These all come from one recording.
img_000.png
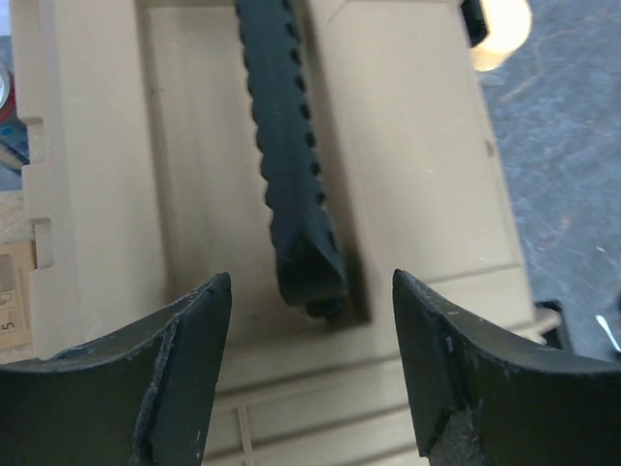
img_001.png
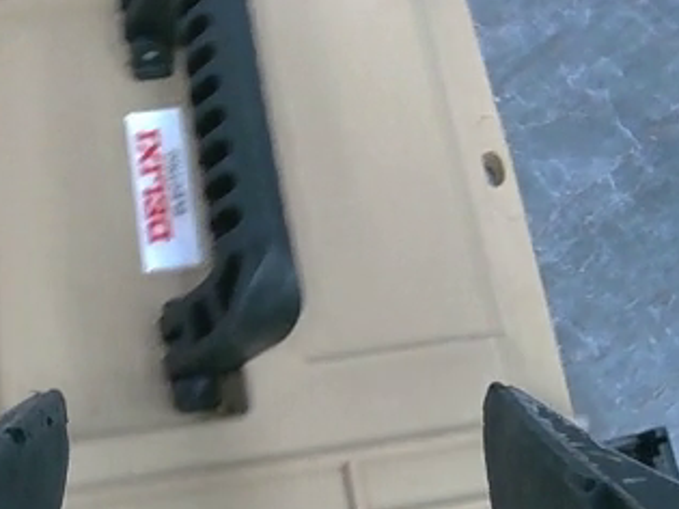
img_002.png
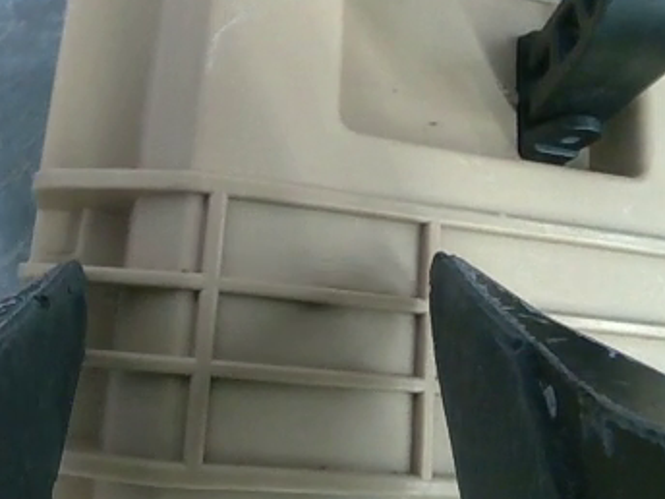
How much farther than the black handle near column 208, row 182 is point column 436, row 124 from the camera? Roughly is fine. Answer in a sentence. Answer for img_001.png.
Point column 436, row 124 is farther by 0.06 m.

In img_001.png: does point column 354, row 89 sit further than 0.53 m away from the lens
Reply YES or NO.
NO

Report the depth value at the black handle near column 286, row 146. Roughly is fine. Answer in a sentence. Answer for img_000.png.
It's about 0.12 m away.

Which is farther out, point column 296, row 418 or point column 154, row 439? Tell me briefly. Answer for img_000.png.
Probably point column 296, row 418.

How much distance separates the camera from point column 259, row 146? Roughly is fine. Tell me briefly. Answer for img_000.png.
Maybe 0.12 m.

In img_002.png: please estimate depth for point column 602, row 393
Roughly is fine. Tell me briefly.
0.09 m, roughly.

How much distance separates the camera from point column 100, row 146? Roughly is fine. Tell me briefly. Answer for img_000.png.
Around 0.15 m.

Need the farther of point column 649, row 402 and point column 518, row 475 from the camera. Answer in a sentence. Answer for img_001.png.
That would be point column 649, row 402.

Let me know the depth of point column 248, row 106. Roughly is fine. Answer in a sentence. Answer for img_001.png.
Point column 248, row 106 sits about 0.23 m away.

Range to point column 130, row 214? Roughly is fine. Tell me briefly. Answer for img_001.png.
0.26 m, roughly.

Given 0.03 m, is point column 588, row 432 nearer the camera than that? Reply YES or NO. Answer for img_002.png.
NO

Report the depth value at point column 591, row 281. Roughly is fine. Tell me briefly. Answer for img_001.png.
About 0.52 m.

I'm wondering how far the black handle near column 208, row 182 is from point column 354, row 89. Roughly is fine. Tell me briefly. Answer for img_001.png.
roughly 0.08 m

